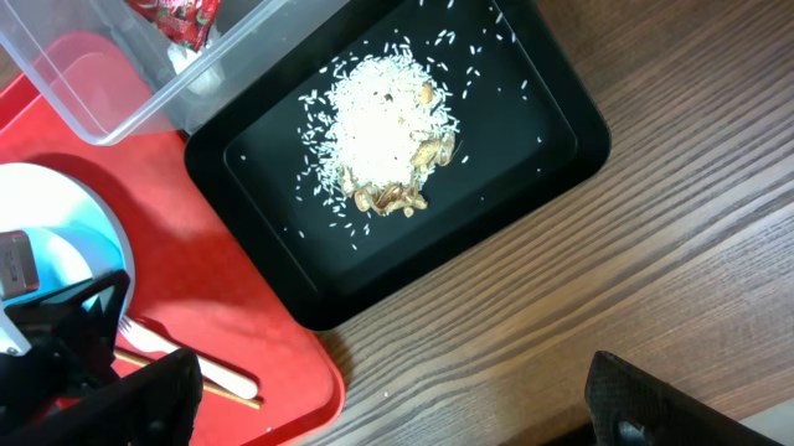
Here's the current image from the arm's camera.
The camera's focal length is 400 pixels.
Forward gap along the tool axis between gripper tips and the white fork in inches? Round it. 9
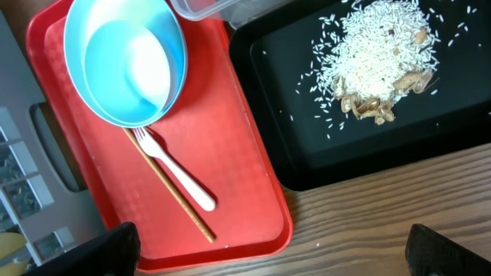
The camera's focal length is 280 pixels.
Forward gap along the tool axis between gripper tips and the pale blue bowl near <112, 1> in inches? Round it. 12
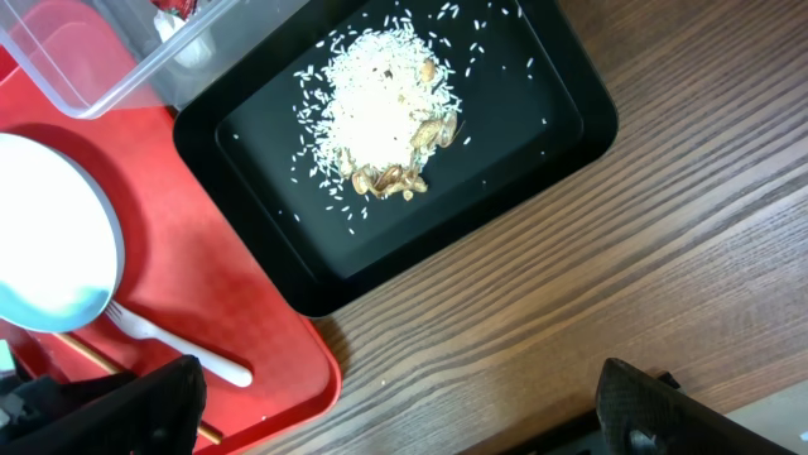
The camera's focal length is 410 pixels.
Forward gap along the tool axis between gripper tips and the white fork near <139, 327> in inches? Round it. 9
